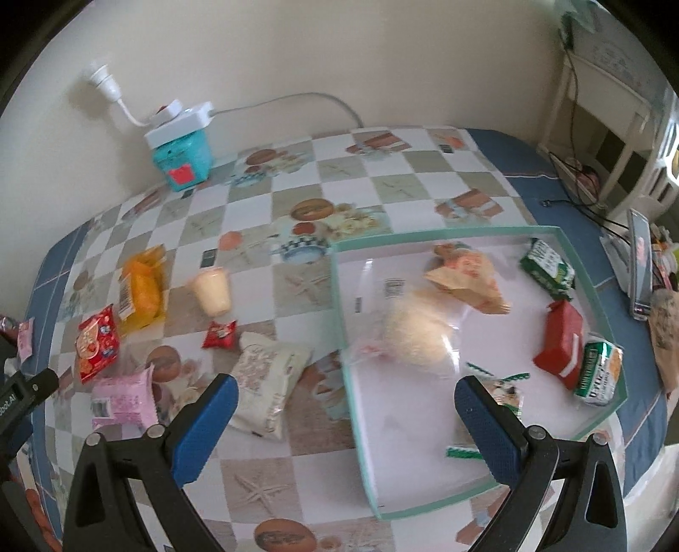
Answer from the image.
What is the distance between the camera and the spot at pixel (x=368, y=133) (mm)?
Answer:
roughly 372 mm
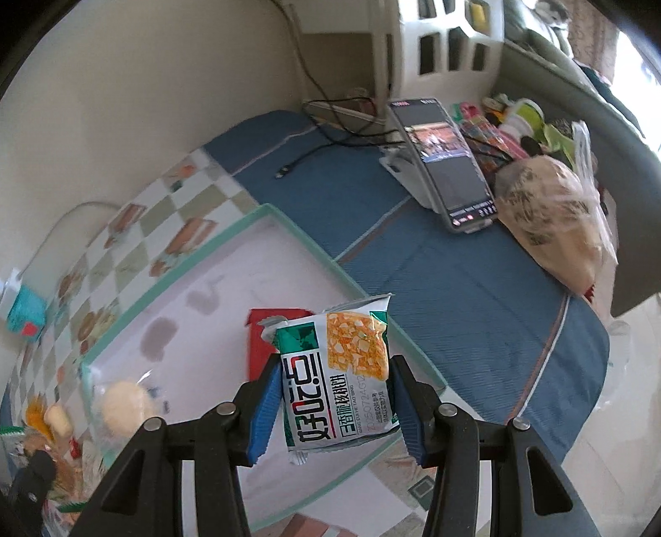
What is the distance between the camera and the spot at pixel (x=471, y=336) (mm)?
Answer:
roughly 188 mm
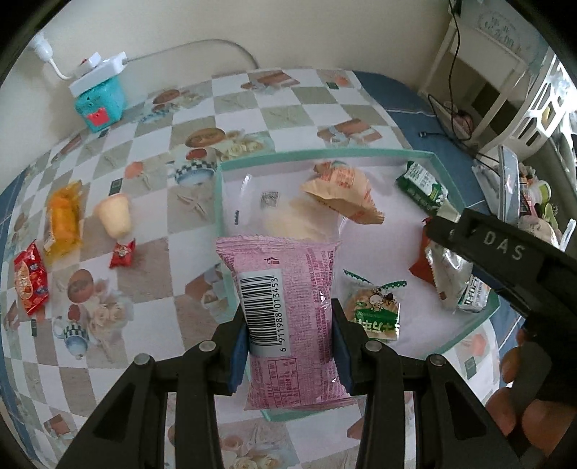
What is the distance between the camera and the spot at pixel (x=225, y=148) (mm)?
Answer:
roughly 244 mm
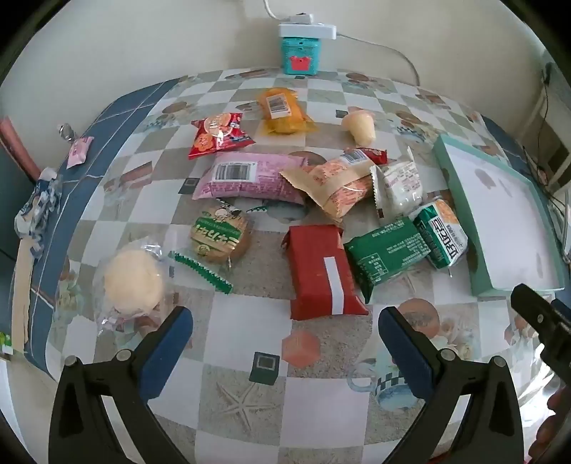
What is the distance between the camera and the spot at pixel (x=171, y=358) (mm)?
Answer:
roughly 76 mm
